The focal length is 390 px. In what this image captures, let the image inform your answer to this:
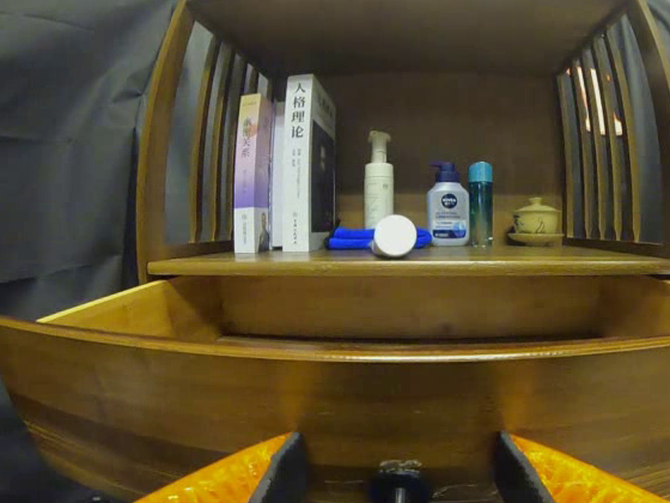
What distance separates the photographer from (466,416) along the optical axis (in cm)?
12.7

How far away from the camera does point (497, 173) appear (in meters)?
0.62

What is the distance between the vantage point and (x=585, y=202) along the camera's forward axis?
0.50m

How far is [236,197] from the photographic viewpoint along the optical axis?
489 millimetres

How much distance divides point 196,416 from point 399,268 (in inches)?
8.72

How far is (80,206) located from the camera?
0.77m

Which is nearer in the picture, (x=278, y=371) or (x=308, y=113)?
(x=278, y=371)

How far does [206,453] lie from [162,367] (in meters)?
0.05

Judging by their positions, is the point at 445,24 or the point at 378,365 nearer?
the point at 378,365

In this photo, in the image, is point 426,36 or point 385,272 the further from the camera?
point 426,36

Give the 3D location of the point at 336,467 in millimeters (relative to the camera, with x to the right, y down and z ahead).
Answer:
(-3, 100, 137)

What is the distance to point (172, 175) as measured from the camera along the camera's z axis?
87.1 centimetres

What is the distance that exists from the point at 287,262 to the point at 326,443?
0.23 m

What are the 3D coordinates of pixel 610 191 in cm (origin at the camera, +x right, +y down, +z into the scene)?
(35.7, -10.3, 42.1)

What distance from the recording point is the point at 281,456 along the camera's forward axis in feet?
0.39

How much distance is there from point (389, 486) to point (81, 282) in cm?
87.9

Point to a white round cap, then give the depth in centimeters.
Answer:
(394, 236), 35.9 centimeters

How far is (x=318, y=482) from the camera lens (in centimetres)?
14.0
